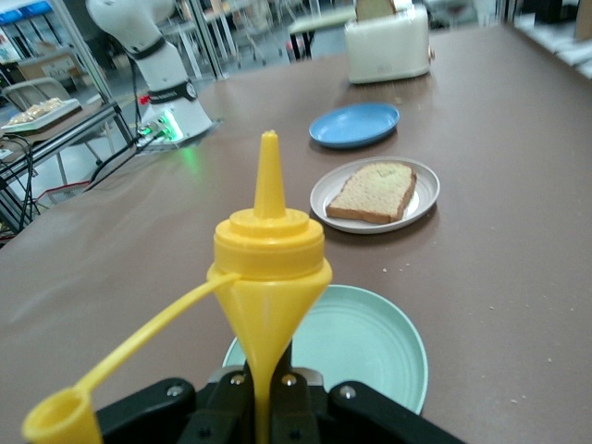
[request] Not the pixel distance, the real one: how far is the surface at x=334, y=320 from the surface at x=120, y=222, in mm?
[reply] Approx. 521 millimeters.
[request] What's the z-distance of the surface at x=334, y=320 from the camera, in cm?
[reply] Approx. 39.5 centimeters.
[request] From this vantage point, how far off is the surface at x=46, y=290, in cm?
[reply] Approx. 57.9 centimeters.
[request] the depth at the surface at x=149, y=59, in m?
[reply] Approx. 0.912 meters.
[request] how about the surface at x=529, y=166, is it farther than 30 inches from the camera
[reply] No.
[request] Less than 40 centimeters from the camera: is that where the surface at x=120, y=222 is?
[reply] No.
